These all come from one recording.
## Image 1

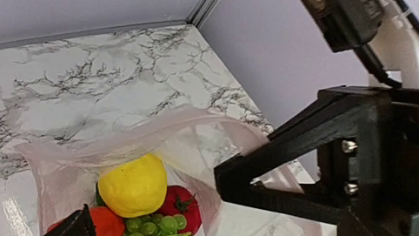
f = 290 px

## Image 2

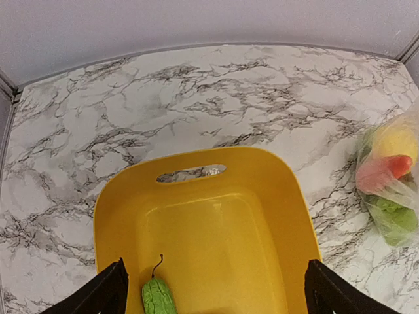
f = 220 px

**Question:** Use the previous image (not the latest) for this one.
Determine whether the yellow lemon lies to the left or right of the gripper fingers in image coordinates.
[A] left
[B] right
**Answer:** A

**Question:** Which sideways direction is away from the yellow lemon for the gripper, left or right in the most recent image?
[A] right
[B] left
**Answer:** B

